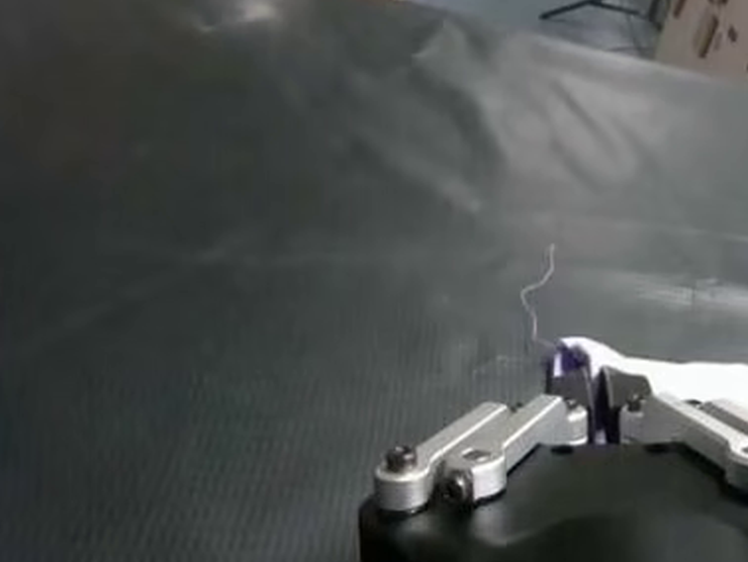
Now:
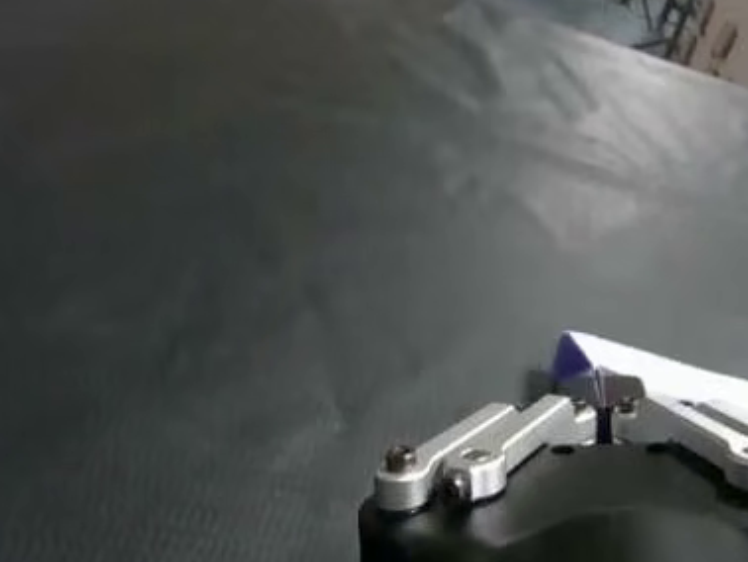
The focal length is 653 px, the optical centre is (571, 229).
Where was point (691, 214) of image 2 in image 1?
out of view
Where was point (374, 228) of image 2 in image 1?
[353, 461]
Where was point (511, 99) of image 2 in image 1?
[516, 175]
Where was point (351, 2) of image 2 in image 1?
[295, 53]
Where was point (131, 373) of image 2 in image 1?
out of view
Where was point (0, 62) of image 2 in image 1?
out of view
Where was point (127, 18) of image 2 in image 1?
out of view
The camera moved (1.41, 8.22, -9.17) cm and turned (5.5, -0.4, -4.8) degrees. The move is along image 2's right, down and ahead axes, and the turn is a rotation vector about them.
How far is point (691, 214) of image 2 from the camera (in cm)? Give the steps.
Match in image 1: out of view, so can't triangulate
Depth by eye ≈ 36.8 cm
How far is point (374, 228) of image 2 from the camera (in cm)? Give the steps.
Match in image 1: (353, 461)
Lens distortion: small
Corrected for the turn = (353, 461) rotated by (-5.5, 0.4, 4.8) degrees = (328, 514)
Shift in y = 514 − 228 = 286 px
Pixels from centre = 514 − 229 = 285 px
Depth = (focal length × move down − pixels from centre × move ahead) / shift = (653 × 8.22 − 285 × (-9.17)) / 286 = (5367.66 − (-2613.45)) / 286 = 7981.11 / 286 = 27.9 cm
